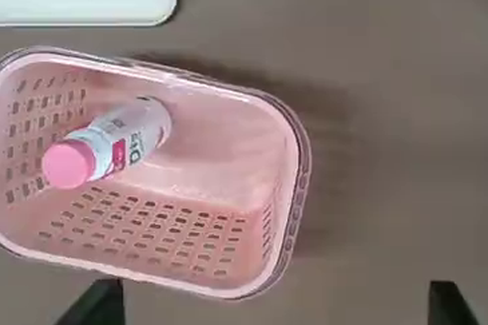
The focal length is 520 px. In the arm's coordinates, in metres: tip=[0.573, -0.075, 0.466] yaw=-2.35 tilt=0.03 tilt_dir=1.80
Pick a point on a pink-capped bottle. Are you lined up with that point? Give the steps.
Pink-capped bottle: pixel (112, 142)
Where the gripper would land: (312, 103)
Error right in the image ≈ -0.175 m
Error up in the image ≈ -0.015 m
Image right, in the arm's axes = (cos(yaw), sin(yaw)) = (cos(-2.35), sin(-2.35)) = (-0.703, -0.711)
Image up, in the arm's axes = (-sin(yaw), cos(yaw)) = (0.711, -0.703)
Move = error right × image right + error up × image up = -0.175 × (-0.703, -0.711) + (-0.015) × (0.711, -0.703) = (0.112, 0.135) m
Target = tip + move = (0.573, -0.075) + (0.112, 0.135) = (0.685, 0.060) m
Length of the move = √(0.112² + 0.135²) = 0.175 m
Lined up (within 0.02 m)? 0.175 ≥ 0.02, so no
